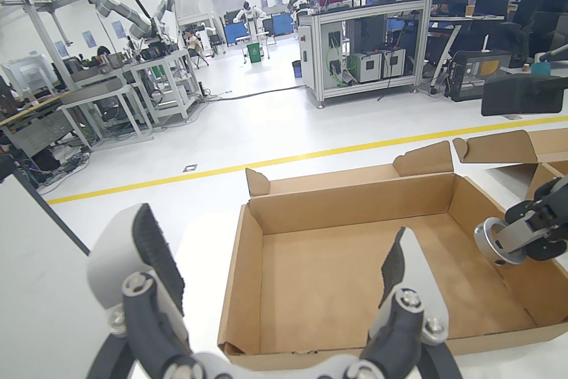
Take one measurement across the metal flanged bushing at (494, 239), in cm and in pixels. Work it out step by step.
Physical span ≈ 4.4 cm
Edges: (483, 222), (511, 264)
Span in the image = √((511 - 483)² + (264 - 222)²) = 50 px
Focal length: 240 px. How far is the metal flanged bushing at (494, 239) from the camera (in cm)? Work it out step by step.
Distance from the camera = focal length × physical span / span in the image = 240 × 4.4 / 50 = 21.1 cm
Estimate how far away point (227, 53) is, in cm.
585.7
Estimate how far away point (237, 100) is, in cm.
366.7
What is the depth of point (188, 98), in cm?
360.4
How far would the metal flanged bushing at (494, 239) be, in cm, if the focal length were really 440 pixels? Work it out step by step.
Distance from the camera = focal length × physical span / span in the image = 440 × 4.4 / 50 = 38.7 cm
